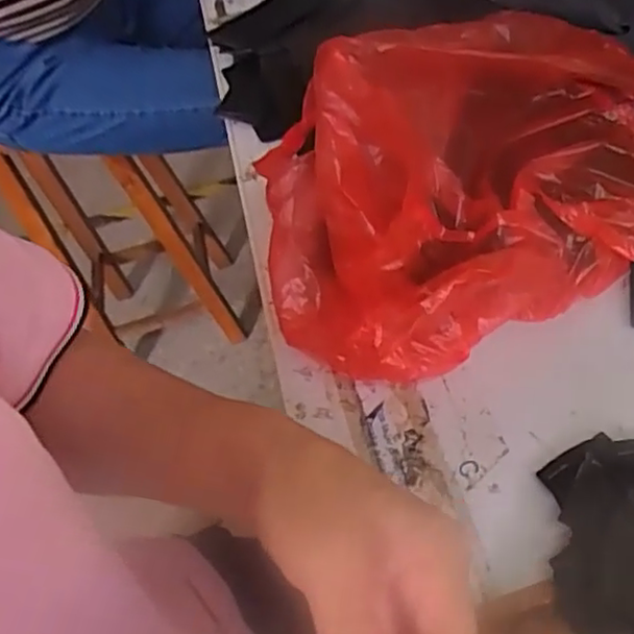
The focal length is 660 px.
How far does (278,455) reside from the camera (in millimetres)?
260

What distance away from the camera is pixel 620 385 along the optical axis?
0.406 meters

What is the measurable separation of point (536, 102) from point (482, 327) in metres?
0.203

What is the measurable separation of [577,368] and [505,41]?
234 millimetres

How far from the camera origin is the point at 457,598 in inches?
8.41

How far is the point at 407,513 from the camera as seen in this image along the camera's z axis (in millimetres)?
228

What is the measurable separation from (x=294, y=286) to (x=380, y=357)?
0.084m

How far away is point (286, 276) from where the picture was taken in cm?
47.3

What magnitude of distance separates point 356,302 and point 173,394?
17.7 centimetres

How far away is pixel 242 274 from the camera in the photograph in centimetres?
175.9

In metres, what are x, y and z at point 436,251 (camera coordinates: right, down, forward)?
(0.088, -0.045, 0.458)

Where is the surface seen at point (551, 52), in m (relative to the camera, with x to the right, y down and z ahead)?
(0.172, -0.191, 0.459)

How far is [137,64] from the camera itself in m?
1.033

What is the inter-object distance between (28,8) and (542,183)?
0.822m

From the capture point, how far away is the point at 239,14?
3.013ft

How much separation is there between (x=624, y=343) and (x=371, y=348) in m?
0.178

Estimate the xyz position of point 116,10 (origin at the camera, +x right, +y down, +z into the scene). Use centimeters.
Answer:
(-27.1, -44.2, 107.1)

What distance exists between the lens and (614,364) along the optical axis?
1.368ft
